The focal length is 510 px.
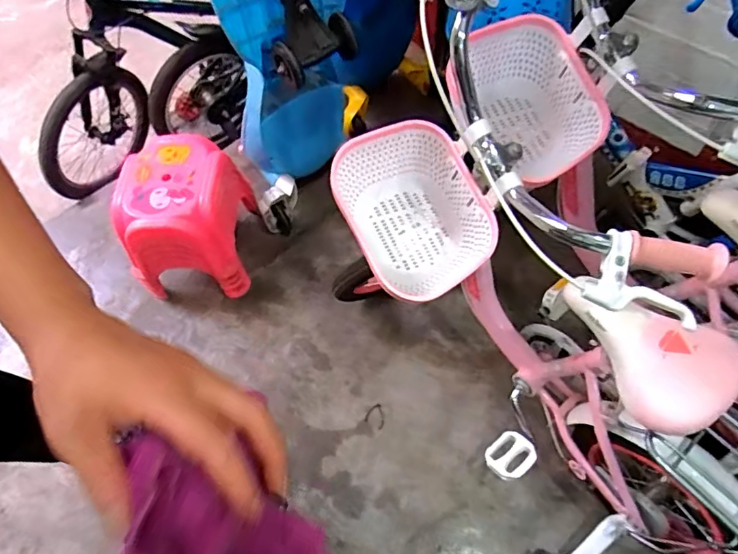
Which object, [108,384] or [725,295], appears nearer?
[108,384]

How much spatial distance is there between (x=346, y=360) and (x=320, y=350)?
62 mm

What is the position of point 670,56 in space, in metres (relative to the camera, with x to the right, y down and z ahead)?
(0.633, -0.463, 1.065)

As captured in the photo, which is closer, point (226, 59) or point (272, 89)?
point (272, 89)

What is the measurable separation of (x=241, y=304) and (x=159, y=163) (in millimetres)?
362

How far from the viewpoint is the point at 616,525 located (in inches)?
32.24

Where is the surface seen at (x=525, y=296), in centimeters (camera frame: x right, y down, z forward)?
(34.9, 4.3, 112.7)

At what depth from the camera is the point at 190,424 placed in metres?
0.290

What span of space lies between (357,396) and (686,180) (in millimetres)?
764

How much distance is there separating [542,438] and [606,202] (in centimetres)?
51.1

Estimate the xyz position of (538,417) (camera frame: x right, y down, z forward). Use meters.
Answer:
(0.355, 0.294, 1.061)

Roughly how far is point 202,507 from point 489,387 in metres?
0.876

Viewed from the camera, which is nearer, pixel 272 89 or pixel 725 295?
pixel 725 295

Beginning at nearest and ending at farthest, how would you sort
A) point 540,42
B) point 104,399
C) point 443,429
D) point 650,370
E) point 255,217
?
point 104,399
point 650,370
point 540,42
point 443,429
point 255,217

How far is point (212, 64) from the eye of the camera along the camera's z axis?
1.600 metres

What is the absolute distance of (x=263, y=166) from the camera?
122.5 cm

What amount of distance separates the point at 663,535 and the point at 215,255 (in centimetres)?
93.0

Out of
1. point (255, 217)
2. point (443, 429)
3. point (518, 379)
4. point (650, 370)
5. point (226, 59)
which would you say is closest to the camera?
point (650, 370)

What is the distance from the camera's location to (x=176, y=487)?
0.285 m

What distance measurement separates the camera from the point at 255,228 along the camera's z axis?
1311 millimetres

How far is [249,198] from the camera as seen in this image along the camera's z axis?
125.5 centimetres

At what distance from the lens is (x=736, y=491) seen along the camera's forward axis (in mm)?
663

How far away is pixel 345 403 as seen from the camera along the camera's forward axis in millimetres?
1076
